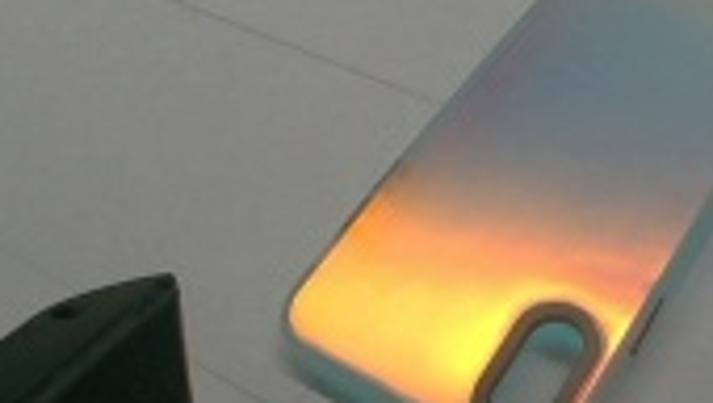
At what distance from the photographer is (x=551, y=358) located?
19.7 centimetres

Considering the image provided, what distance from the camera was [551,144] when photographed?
0.233m

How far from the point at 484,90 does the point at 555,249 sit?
0.189ft

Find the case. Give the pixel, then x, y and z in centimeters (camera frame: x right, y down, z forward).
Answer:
(555, 207), at (4.9, 0.1, 22.1)

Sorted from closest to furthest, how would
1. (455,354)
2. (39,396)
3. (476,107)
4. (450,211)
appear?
(39,396)
(455,354)
(450,211)
(476,107)

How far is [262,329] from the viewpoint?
22.4cm

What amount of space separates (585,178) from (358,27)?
0.091 meters

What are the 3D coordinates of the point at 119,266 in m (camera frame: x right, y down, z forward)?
(-0.058, 0.017, 0.248)

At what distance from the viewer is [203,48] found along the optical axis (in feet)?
0.961

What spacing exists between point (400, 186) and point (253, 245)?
0.040 metres

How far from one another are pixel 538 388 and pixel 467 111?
0.085 m

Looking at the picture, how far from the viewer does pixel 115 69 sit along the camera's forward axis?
297 millimetres

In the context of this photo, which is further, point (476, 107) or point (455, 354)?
point (476, 107)

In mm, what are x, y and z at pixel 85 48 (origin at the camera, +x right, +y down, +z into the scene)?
(-80, -46, 307)

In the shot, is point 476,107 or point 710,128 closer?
point 710,128

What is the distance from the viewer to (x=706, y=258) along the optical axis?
0.658 ft

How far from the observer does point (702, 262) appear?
0.200 meters

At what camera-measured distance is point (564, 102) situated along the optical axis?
0.789 ft
